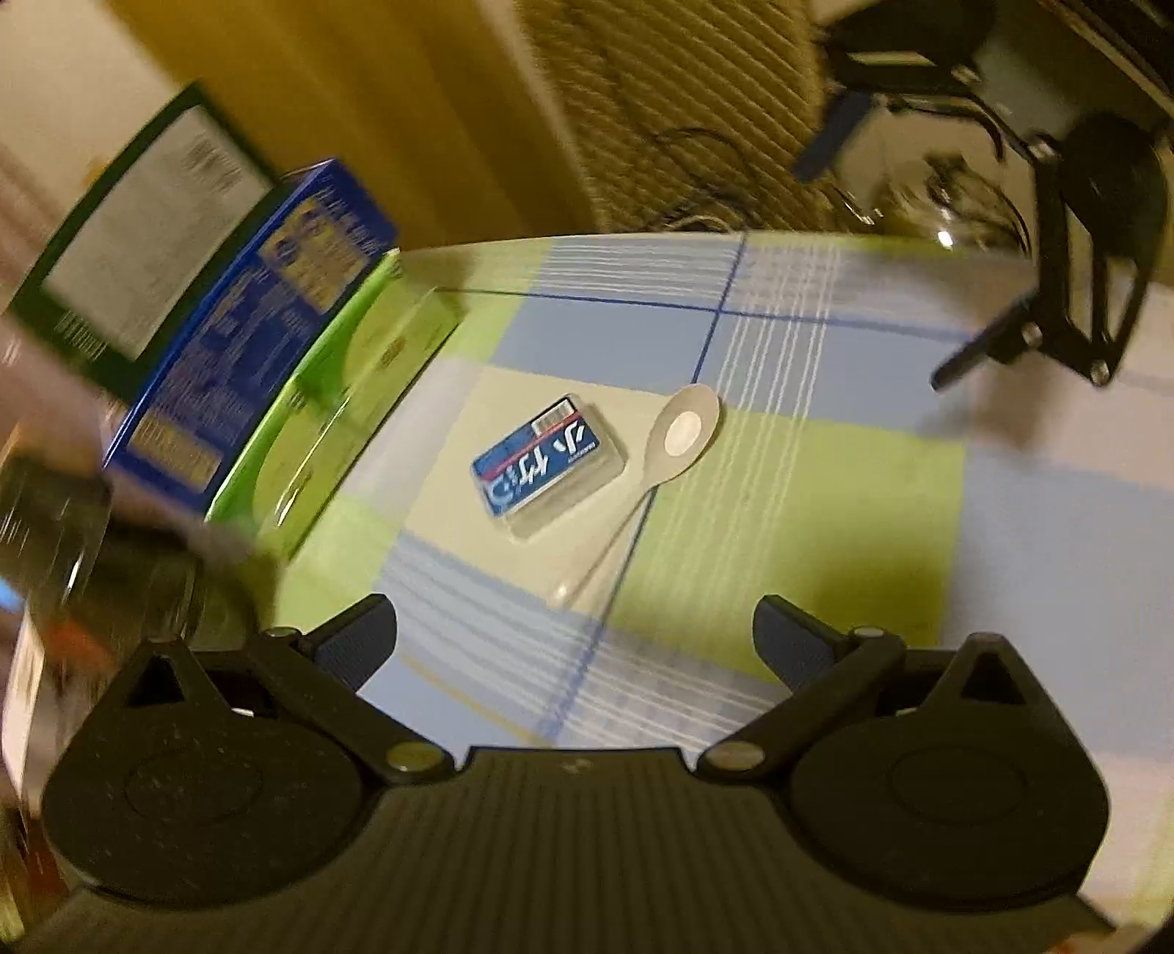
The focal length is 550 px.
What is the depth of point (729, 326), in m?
0.35
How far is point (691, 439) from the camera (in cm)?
31.9
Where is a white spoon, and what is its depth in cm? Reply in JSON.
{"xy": [651, 476], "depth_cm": 32.1}
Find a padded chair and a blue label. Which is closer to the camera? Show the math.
Padded chair: at (682, 110), depth ≈ 67.2 cm
Blue label: at (547, 464), depth ≈ 31.7 cm
Compare the depths: 31.7 < 67.2
Closer: blue label
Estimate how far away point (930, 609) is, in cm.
21.7
